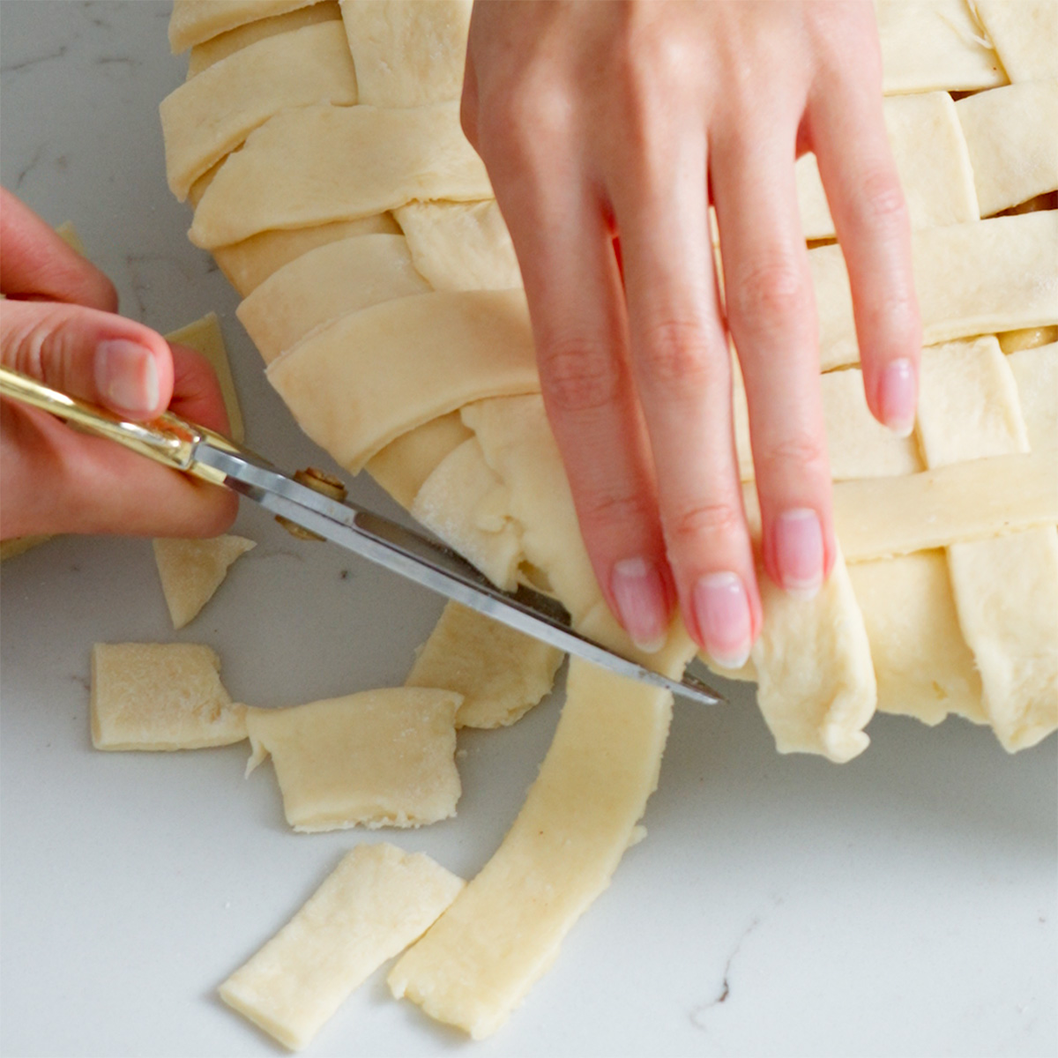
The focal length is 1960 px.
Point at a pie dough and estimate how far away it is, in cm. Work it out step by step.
Location: (339, 940)
Endpoints: (249, 1017), (430, 859)
Span in the image = √((430 - 249)² + (1017 - 859)²) = 240 px
Physical span ≈ 4.2 cm
Depth = focal length × physical span / span in the image = 1960 × 4.2 / 240 = 34.3 cm
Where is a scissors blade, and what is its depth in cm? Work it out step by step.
Location: (428, 564)
Endpoints: (195, 454), (719, 704)
Span in the image = √((719 - 195)² + (704 - 454)²) = 581 px
Physical span ≈ 9.5 cm
Depth = focal length × physical span / span in the image = 1960 × 9.5 / 581 = 32.0 cm
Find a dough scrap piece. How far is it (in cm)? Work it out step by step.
Location: (543, 855)
Endpoints: (444, 1020), (647, 687)
Span in the image = √((647 - 444)² + (1020 - 687)²) = 390 px
Physical span ≈ 6.8 cm
Depth = focal length × physical span / span in the image = 1960 × 6.8 / 390 = 34.2 cm
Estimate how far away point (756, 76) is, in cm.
29.9
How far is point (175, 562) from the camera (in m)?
0.374
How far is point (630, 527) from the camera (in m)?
0.301
